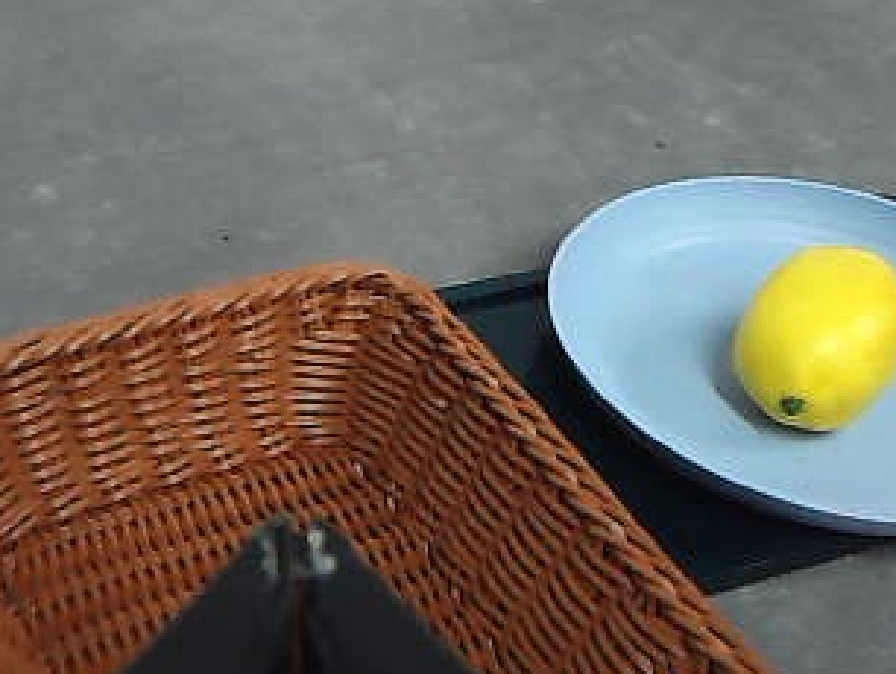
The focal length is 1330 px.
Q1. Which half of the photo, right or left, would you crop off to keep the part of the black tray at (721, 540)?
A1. left

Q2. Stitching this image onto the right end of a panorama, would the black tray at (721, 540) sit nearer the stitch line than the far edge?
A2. no

